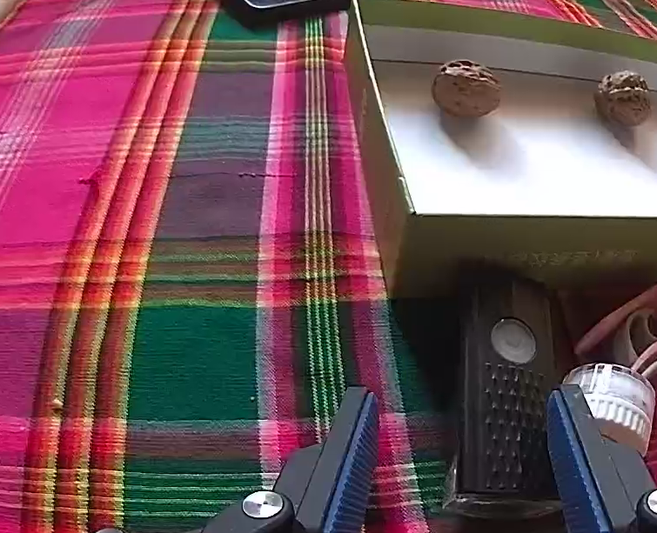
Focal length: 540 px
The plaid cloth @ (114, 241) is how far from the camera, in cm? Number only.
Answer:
17.4
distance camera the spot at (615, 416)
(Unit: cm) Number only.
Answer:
11.6
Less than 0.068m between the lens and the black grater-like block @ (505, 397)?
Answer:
no
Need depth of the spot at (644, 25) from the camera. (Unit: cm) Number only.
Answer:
36.0
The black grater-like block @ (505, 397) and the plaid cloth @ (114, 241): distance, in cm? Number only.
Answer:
13.4
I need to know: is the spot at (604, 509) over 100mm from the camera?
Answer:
no
